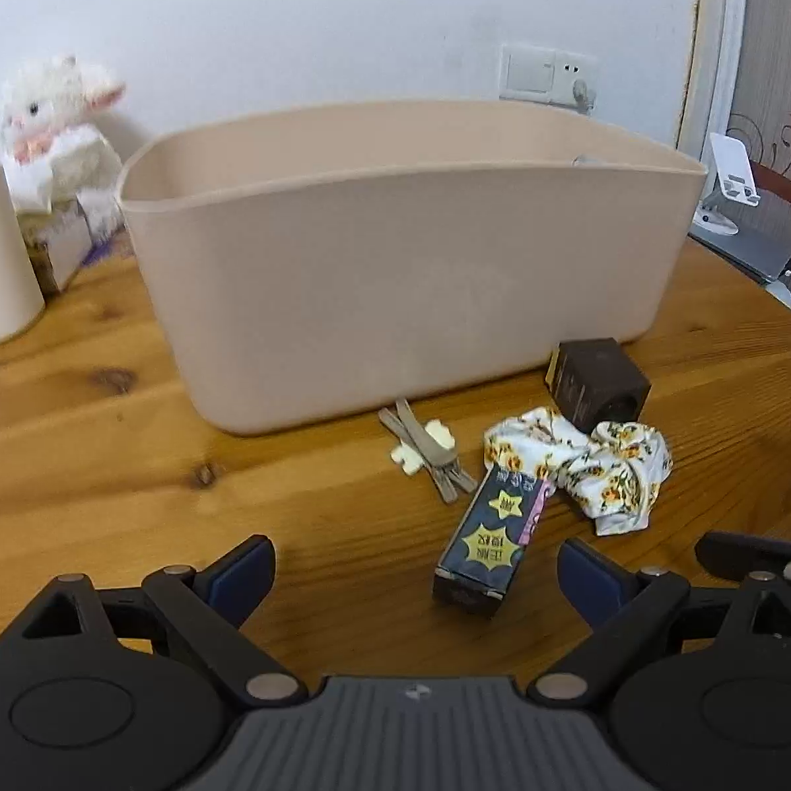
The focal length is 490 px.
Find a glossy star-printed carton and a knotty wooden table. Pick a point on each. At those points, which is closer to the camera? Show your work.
Glossy star-printed carton: pixel (487, 546), depth: about 16.0 cm
Knotty wooden table: pixel (55, 444), depth: about 21.6 cm
Compare the depths: 16.0 < 21.6
Closer: glossy star-printed carton
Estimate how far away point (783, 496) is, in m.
0.202
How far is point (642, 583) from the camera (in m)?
0.099
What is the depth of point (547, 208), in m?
0.177
